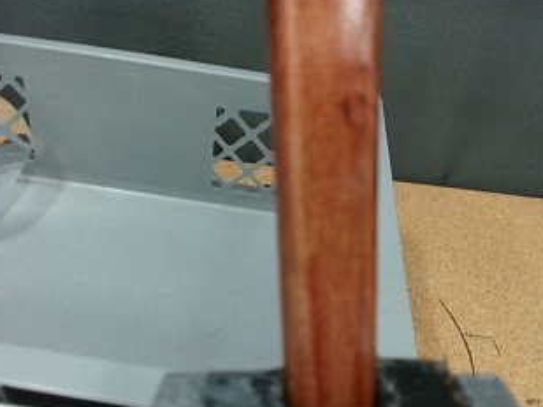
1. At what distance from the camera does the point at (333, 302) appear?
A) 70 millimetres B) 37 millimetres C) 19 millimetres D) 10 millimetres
A) 70 millimetres
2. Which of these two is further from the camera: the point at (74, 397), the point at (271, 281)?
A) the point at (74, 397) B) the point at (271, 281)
B) the point at (271, 281)
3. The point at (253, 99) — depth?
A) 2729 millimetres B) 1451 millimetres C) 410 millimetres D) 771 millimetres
C) 410 millimetres
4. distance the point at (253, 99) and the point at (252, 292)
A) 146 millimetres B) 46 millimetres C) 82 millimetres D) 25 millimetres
A) 146 millimetres
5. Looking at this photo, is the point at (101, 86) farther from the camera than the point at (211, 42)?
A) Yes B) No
B) No
